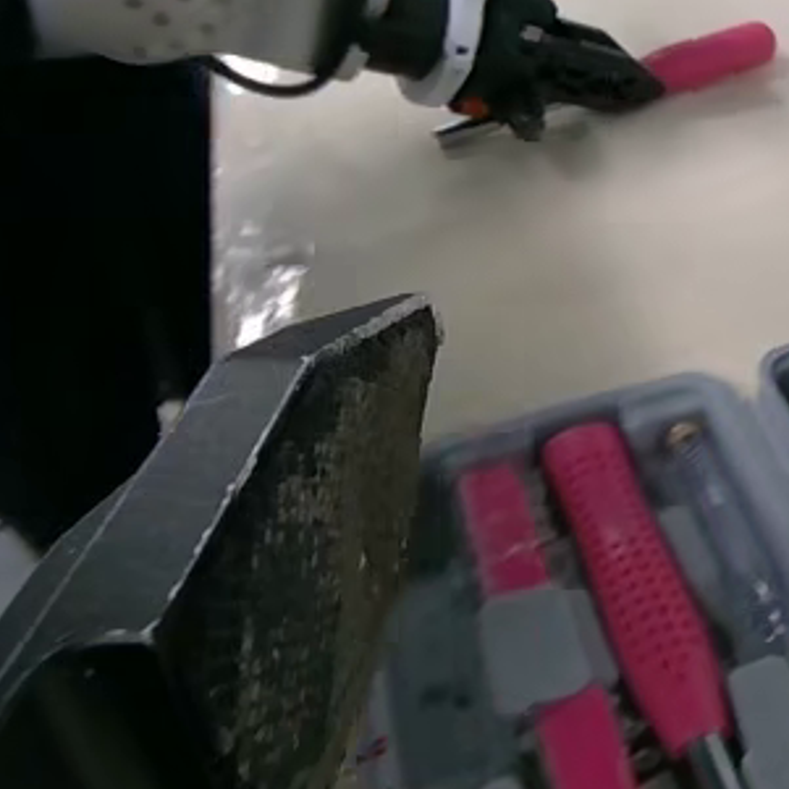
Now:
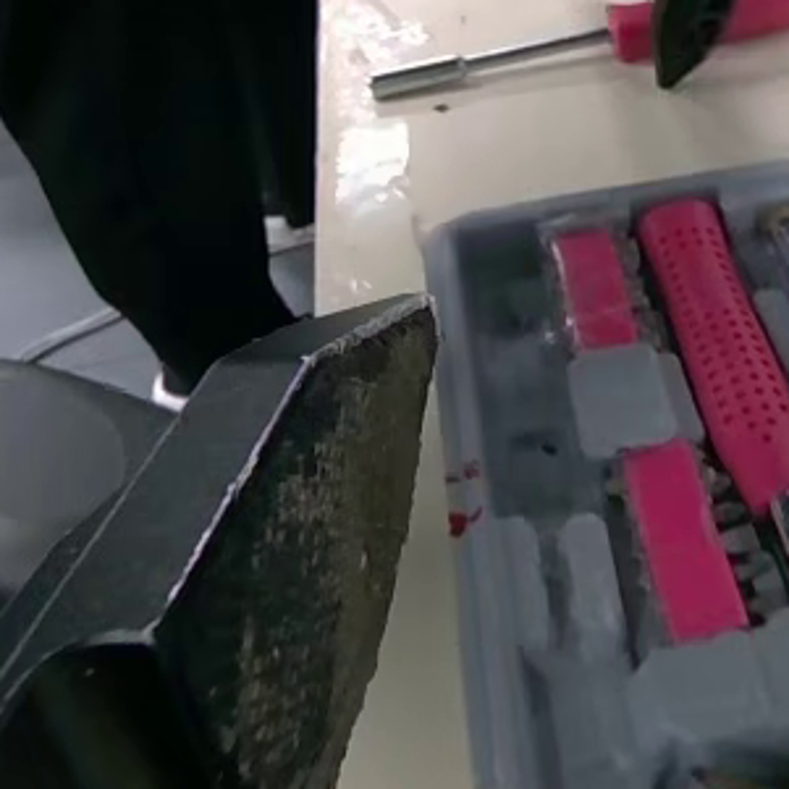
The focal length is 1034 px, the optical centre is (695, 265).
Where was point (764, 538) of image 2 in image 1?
[683, 786]
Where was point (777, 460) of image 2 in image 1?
[691, 697]
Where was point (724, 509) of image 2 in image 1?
[641, 758]
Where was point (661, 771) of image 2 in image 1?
out of view
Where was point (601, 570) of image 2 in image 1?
out of view
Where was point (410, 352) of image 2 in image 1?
on the gripper
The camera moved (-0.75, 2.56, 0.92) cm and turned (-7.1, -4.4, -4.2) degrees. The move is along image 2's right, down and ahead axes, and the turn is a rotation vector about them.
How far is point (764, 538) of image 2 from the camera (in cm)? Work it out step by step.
Same point in image 1: (683, 786)
Lens distortion: small
With the camera's turn undone = (683, 786) rotated by (7.1, 4.4, 4.2) degrees = (729, 635)
Disparity in y = 635 - 538 = 97 px
Pixels from centre = 635 - 265 = 370 px
Depth = (focal length * move down - pixels from centre * move ahead) / disparity = (1034 * 2.56 - 370 * 0.92) / 97 = (2647.04 - 340.4) / 97 = 2306.64 / 97 = 23.8 cm
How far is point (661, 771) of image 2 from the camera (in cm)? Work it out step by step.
Same point in image 1: out of view, so can't triangulate
Estimated depth: about 19.5 cm
